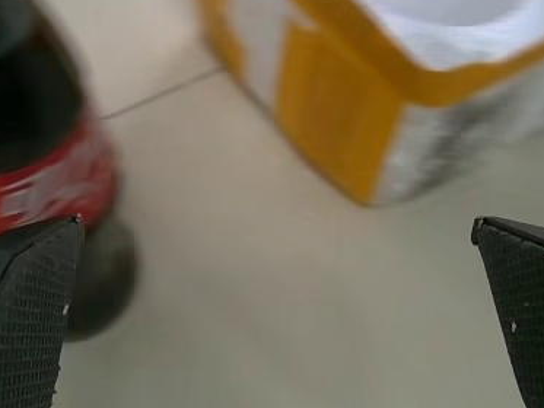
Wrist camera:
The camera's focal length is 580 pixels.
For this image, determine the depth of the spot at pixel [461, 146]. -> about 249 millimetres
how far is it the spot at pixel [47, 306] to the spot at pixel [505, 150] -> about 254 millimetres
Distance of the spot at pixel [47, 306] from the lens? -> about 83 millimetres
Find the depth of the spot at pixel [143, 254]. -> about 237 millimetres
How far does the spot at pixel [8, 130] lie from the point of view of this shot? -> about 138 millimetres
How much farther than the spot at pixel [113, 306] is the spot at pixel [505, 150] from the camera? -> about 64 millimetres
